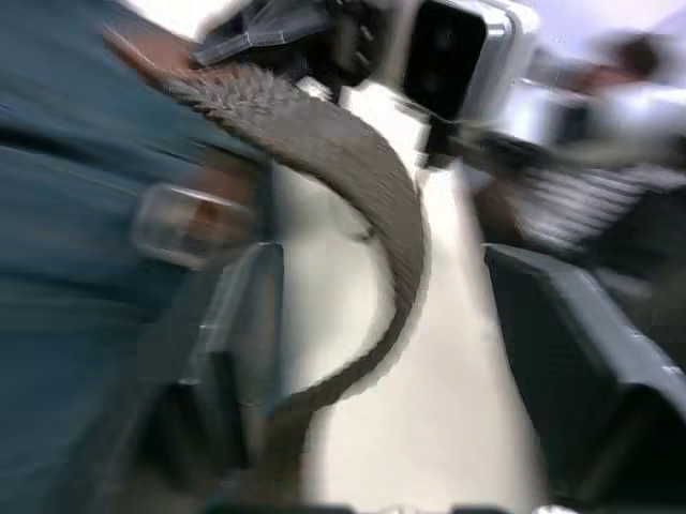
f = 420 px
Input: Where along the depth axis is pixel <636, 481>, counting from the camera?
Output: around 5.9 centimetres
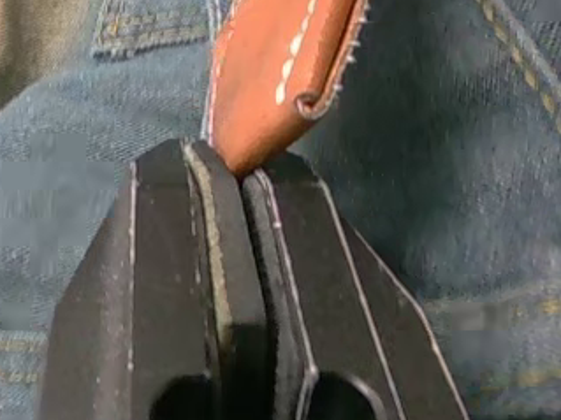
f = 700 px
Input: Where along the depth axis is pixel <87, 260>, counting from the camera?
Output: around 6.9 centimetres
